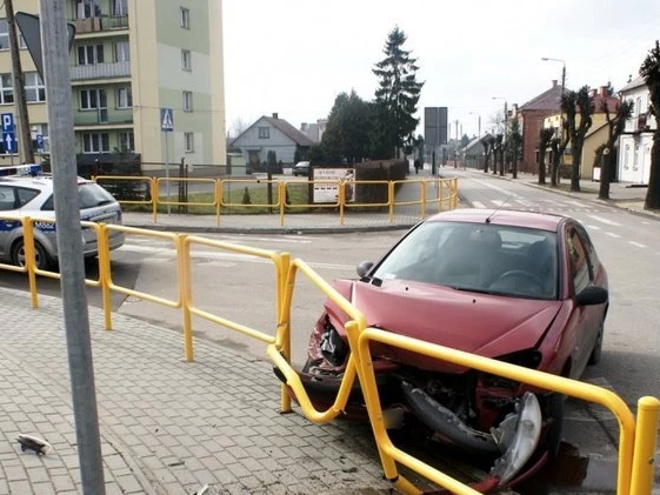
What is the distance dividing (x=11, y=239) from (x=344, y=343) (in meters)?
7.83

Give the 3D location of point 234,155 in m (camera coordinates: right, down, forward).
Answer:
(-10.76, -10.42, 73.76)

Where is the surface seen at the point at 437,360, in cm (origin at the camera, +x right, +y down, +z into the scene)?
(61, 65, 365)

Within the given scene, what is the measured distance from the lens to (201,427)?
433 centimetres

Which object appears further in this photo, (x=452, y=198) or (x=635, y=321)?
(x=452, y=198)

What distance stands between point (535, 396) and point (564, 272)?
1.71 metres

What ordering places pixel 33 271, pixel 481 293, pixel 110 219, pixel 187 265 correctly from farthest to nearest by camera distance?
pixel 110 219 → pixel 33 271 → pixel 187 265 → pixel 481 293

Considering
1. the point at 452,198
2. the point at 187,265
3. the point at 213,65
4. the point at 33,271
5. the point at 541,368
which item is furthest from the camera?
the point at 213,65

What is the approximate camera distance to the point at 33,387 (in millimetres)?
4863

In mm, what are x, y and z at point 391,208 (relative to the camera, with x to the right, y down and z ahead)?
(1821, -1151, 18972)

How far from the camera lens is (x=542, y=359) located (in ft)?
12.4

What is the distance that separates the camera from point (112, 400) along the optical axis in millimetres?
4749

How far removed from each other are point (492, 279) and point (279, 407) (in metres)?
1.88

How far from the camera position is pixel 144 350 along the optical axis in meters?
6.07

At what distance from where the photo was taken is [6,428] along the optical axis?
13.5ft

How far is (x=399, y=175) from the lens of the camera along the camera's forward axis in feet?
97.6

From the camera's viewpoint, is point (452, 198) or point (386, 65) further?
point (386, 65)

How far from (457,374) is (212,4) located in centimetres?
5385

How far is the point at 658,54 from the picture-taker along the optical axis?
24198 millimetres

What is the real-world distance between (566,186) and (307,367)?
1735 inches

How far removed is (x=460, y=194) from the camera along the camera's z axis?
35.2 metres

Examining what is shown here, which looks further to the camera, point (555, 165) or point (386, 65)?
point (386, 65)

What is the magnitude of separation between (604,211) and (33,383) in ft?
80.9
